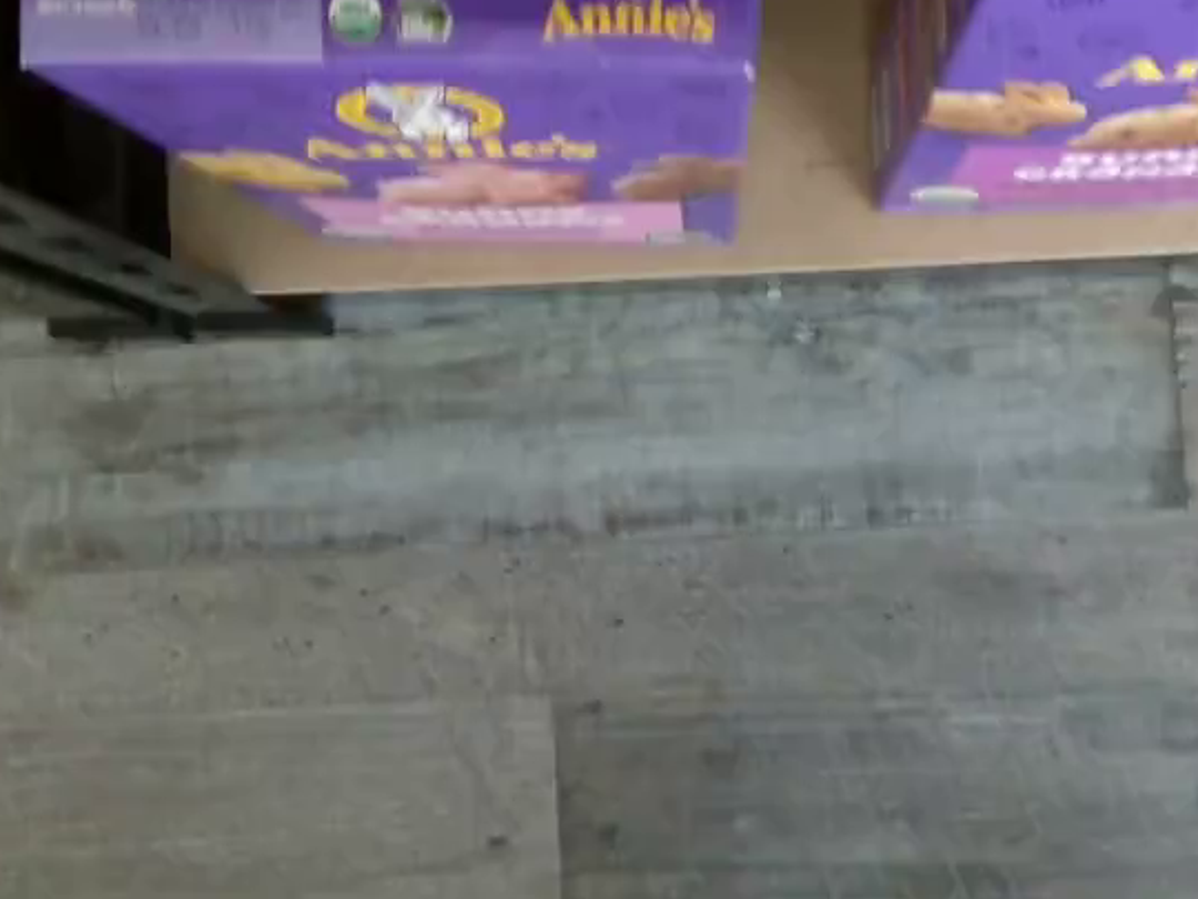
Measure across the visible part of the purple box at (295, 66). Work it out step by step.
Actual span ≈ 13.4 cm
Edges: (27, 66), (753, 66)
Span in the image = 753 − 27 = 726 px
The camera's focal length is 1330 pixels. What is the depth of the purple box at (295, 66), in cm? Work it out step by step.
Depth = focal length × actual span / span in the image = 1330 × 13.4 / 726 = 24.5 cm
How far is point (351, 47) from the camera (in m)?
0.246
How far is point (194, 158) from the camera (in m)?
0.322
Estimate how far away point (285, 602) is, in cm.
51.5
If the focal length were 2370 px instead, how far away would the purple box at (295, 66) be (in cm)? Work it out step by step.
Depth = focal length × actual span / span in the image = 2370 × 13.4 / 726 = 43.7 cm
